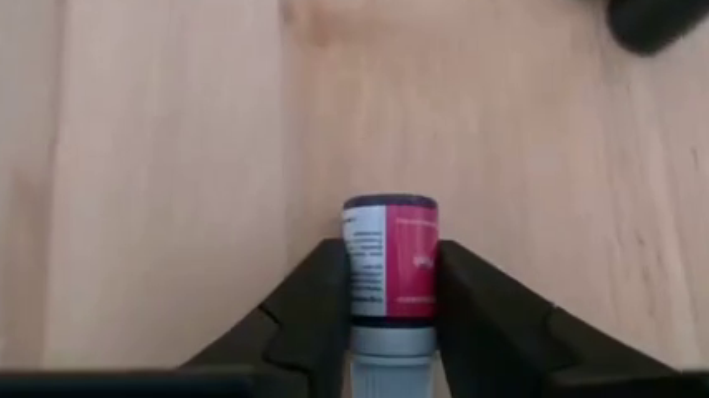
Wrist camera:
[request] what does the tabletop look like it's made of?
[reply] light-coloured wood
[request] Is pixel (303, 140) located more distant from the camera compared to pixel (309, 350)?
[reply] yep
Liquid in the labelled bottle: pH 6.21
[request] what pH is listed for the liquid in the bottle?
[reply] The liquid's pH is listed as 6.21.
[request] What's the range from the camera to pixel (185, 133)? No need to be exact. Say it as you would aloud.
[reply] eleven centimetres
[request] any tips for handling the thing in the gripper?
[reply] grip gently, don't crush it
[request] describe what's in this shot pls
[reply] A black gripper is holding a small bottle with a pink and white label and a pale ribbed cap over a light wood surface, with part of a black object at the top right.
